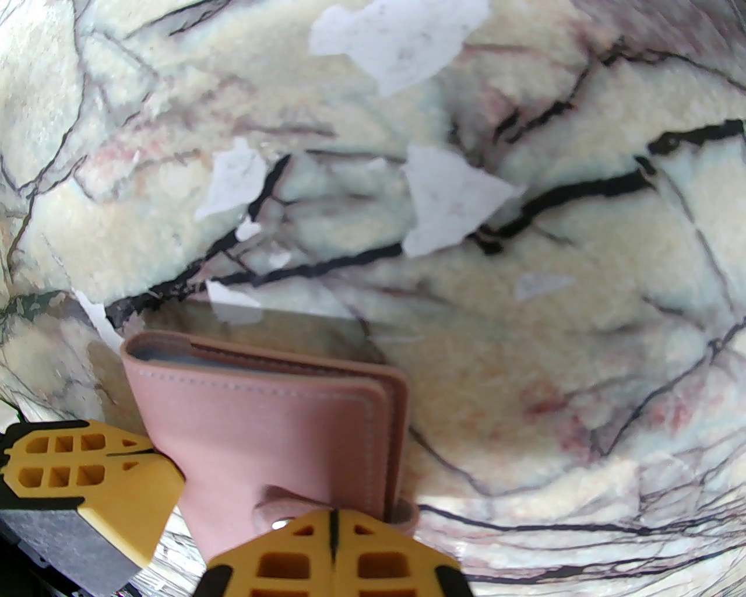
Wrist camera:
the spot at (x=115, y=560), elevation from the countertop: 4.8 centimeters
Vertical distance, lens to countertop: 7.5 centimeters
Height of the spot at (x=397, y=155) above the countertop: 0.0 centimeters
